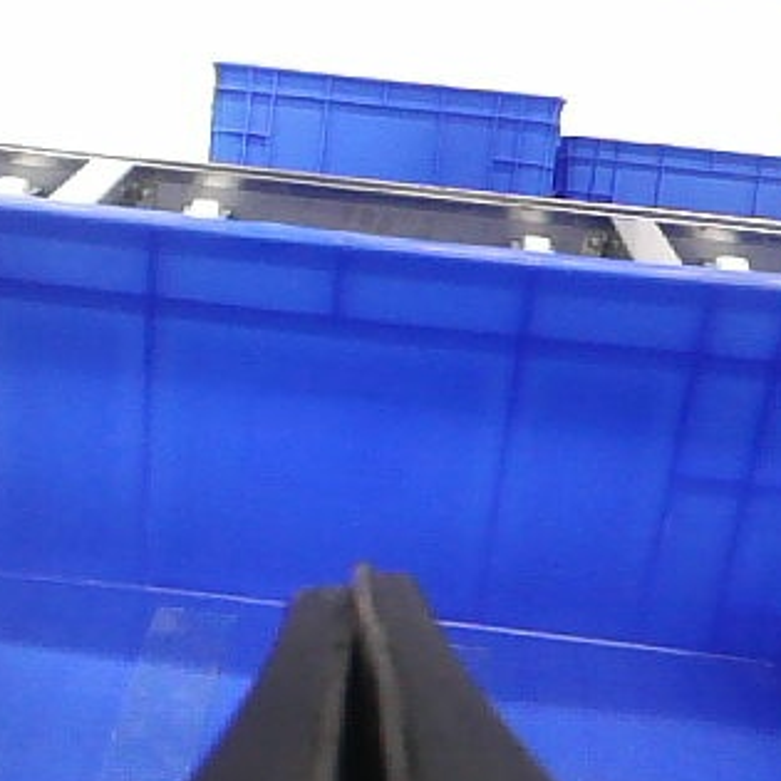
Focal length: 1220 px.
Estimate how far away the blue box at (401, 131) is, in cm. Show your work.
Physical span ≈ 42.4 cm
Edges: (214, 112), (557, 148)
Span in pixels = √((557 − 214)² + (148 − 112)²) = 345 px
Distance = focal length × physical span ÷ span in pixels = 1220 × 42.4 ÷ 345 = 149.9 cm
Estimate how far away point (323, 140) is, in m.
1.506
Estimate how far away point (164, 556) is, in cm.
49.7
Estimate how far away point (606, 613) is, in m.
0.492
